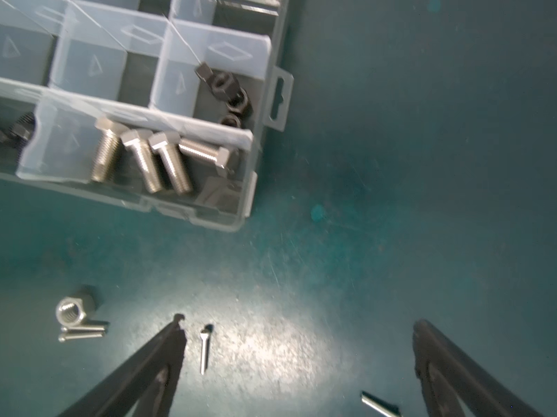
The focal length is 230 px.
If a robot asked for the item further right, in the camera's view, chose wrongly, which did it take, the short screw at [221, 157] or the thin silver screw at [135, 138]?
the thin silver screw
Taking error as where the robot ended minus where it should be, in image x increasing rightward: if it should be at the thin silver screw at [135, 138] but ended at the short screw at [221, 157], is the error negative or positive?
positive
